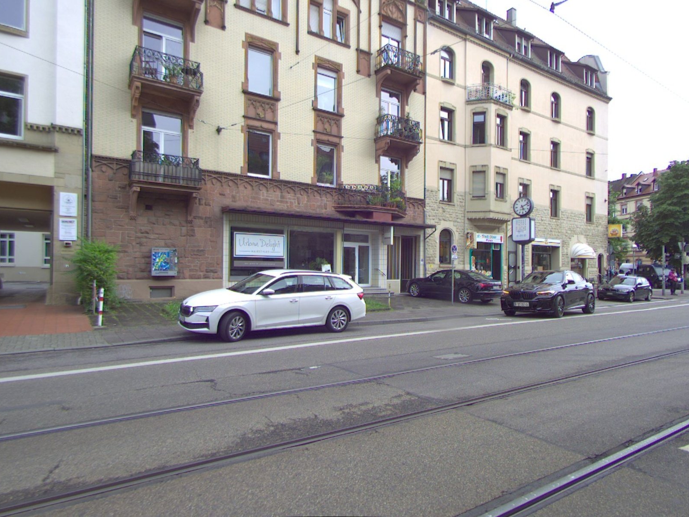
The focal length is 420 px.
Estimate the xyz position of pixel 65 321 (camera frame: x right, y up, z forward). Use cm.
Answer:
(-682, -147, 1020)

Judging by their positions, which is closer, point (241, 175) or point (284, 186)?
point (241, 175)

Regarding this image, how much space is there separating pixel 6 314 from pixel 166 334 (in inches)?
196

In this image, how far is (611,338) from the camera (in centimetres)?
927

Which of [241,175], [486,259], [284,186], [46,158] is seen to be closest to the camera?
[46,158]

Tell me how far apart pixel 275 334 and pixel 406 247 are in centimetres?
1585

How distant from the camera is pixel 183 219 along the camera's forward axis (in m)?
16.6

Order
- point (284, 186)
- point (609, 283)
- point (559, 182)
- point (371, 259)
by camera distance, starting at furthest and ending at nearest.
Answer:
point (559, 182) → point (609, 283) → point (371, 259) → point (284, 186)

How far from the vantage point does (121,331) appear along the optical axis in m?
9.42

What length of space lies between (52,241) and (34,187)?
2079 mm

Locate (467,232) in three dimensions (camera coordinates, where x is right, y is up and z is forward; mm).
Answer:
(7319, 1470, 25432)

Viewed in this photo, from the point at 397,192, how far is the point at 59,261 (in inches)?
609

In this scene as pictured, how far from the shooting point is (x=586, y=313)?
14967 millimetres

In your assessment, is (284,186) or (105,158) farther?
(284,186)

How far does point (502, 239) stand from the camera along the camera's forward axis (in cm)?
2798

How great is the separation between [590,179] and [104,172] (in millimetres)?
34936

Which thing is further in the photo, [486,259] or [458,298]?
[486,259]

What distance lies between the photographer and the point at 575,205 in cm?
3353

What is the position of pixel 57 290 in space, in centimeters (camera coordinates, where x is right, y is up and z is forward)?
(-960, -102, 1399)

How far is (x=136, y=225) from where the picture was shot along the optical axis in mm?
15620

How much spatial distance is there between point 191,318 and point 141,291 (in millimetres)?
8179

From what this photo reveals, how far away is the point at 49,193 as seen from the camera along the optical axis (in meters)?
14.1

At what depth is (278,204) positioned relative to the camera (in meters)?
18.9
